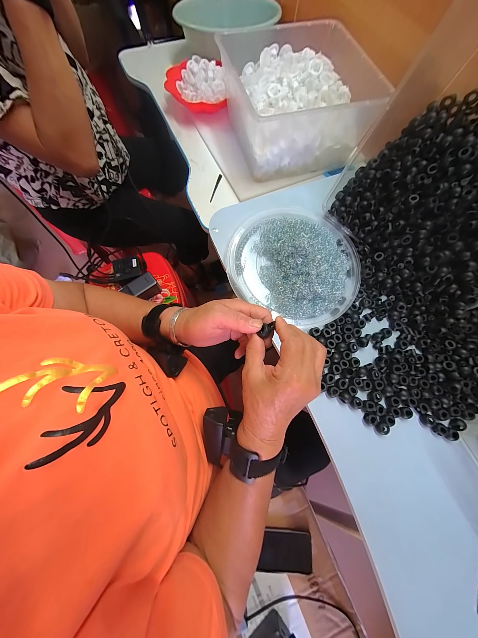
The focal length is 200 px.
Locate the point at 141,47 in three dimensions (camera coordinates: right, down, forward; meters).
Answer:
(-0.350, -0.970, 0.729)

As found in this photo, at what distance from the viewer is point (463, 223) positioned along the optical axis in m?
0.314

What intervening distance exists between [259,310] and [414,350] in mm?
287

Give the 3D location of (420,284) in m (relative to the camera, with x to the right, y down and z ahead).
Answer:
(0.307, -0.059, 0.345)

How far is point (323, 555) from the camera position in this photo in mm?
458

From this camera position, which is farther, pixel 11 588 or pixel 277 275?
pixel 277 275

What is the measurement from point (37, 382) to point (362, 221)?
48.4cm

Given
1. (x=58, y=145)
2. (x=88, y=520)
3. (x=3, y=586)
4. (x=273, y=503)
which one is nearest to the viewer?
(x=3, y=586)

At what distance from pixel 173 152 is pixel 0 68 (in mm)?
529

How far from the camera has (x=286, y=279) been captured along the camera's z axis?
35.2cm

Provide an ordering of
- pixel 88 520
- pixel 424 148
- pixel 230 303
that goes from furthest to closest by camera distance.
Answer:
pixel 424 148
pixel 230 303
pixel 88 520

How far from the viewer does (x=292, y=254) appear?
35.0cm

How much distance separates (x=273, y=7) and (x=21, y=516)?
110.0 centimetres

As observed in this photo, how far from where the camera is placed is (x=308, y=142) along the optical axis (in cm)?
44.6

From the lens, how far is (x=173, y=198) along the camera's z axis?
90.5 cm

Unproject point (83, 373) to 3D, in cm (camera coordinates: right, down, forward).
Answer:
(-13.6, 4.7, 17.8)

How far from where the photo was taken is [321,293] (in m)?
0.343

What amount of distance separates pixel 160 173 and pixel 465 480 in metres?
1.179

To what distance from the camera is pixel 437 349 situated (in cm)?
34.0

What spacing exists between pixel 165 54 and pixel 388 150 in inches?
37.17

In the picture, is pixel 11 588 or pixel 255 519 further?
pixel 255 519

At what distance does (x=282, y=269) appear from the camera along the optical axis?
358 mm
